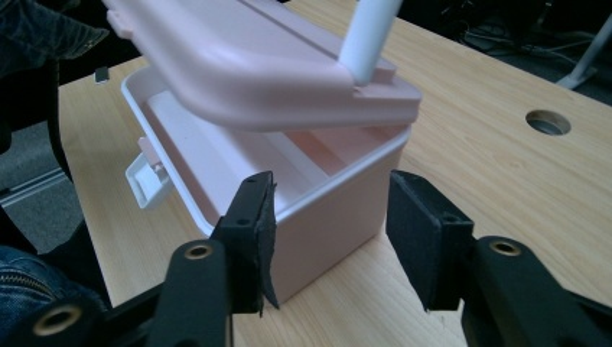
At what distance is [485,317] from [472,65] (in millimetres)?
518

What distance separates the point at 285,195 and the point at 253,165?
39 mm

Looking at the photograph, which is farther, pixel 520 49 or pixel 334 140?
pixel 520 49

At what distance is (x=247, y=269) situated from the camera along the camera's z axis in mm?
73

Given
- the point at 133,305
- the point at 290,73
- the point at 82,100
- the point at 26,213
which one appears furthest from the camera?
the point at 26,213

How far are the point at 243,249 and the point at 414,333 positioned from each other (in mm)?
233

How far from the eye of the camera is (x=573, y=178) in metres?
0.338

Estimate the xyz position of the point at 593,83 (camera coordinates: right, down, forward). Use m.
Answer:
(1.358, -0.423, 1.469)

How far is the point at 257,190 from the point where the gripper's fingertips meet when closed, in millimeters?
31

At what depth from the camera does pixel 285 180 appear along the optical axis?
0.224 metres

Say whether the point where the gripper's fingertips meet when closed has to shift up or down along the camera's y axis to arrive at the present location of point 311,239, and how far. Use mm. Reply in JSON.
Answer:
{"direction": "down", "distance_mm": 39}

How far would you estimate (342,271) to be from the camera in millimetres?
286

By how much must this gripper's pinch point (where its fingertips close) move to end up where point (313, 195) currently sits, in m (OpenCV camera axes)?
(-0.004, 0.007, 0.069)

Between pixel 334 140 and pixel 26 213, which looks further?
pixel 26 213

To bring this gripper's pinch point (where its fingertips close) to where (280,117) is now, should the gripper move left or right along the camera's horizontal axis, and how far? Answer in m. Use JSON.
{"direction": "left", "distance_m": 0.020}

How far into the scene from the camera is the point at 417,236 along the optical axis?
80mm

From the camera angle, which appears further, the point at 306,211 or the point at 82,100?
the point at 82,100

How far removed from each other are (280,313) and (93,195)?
0.870ft

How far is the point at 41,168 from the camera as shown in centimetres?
130.5

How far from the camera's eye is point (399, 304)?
265mm

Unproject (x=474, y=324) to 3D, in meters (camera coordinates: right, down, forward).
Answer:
(0.036, 0.032, 0.067)

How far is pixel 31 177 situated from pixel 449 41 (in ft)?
5.179

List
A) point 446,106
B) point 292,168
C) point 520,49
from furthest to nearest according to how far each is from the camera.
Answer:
1. point 520,49
2. point 446,106
3. point 292,168

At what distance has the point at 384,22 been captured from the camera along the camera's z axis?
144 millimetres

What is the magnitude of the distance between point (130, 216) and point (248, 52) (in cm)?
28.6

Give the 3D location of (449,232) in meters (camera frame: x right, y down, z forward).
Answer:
(0.032, 0.013, 0.069)

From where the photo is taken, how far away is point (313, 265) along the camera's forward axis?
25.2 cm
